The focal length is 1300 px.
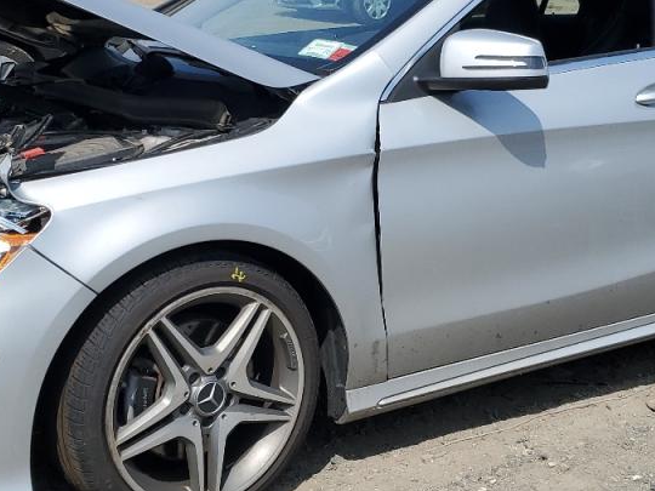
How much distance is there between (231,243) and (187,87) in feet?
2.01

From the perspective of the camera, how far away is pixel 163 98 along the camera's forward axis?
3.81 metres

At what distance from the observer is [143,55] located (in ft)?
13.6

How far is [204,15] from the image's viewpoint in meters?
4.74

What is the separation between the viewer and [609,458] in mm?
4165

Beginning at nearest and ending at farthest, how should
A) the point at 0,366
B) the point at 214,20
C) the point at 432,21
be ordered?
the point at 0,366 → the point at 432,21 → the point at 214,20

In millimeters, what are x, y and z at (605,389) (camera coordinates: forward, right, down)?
(4739, 1017, 527)

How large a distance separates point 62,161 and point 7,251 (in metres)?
0.34

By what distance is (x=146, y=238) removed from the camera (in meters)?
3.36

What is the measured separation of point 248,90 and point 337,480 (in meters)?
1.23

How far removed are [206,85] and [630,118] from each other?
4.50ft

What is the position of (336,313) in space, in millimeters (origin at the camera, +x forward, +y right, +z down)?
(3768, 27, 195)

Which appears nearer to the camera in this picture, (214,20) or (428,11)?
(428,11)

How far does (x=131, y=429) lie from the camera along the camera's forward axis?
11.4ft

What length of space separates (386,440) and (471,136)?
110 centimetres

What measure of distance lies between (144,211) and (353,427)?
1.40 meters

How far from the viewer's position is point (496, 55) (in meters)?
3.71

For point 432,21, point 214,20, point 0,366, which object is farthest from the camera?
point 214,20

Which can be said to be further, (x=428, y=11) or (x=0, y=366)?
(x=428, y=11)

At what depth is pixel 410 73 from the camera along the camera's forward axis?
12.6 feet

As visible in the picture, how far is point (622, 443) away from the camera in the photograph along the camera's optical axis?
4.28 metres

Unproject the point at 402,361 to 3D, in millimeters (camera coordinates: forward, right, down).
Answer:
(3911, 225, 349)
